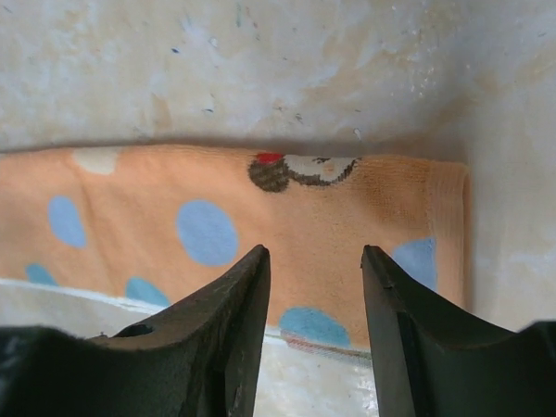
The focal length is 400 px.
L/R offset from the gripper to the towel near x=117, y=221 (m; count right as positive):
-0.141
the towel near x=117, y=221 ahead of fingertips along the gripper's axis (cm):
8.3
